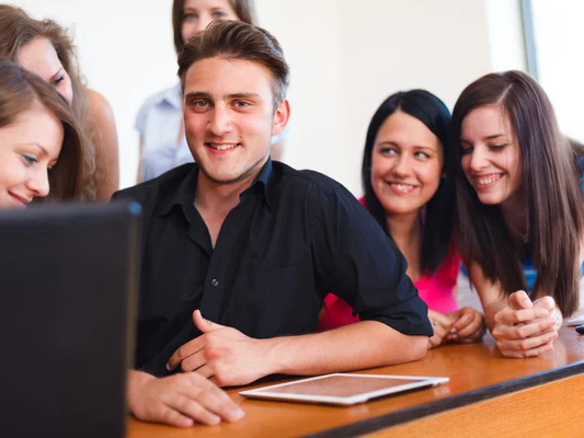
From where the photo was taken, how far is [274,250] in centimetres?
156

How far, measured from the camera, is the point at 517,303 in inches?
61.7

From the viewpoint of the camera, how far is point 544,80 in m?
4.05

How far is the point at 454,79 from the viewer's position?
418 centimetres

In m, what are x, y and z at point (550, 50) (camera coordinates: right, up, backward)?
(1.36, 0.89, -4.05)

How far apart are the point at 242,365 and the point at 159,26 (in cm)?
290

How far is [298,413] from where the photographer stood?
0.97 metres

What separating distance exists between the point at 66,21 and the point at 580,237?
2.42m

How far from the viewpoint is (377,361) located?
55.6 inches

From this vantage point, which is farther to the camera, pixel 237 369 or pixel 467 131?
pixel 467 131

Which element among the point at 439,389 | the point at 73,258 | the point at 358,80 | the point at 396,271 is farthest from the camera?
the point at 358,80

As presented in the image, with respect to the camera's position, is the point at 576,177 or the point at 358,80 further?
the point at 358,80

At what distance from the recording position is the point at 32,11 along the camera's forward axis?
328cm

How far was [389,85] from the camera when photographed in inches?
179

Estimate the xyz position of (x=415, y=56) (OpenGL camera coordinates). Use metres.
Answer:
(0.71, 0.93, -4.39)

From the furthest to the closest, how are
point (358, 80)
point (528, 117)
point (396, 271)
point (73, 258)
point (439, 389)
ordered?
point (358, 80)
point (528, 117)
point (396, 271)
point (439, 389)
point (73, 258)

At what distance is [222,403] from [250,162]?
0.72 meters

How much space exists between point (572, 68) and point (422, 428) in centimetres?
339

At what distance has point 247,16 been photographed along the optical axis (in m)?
2.44

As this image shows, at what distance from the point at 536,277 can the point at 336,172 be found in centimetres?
279

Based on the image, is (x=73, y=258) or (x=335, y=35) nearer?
(x=73, y=258)

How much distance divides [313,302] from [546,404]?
56cm

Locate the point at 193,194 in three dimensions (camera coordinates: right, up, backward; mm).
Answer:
(-213, 53, -1647)
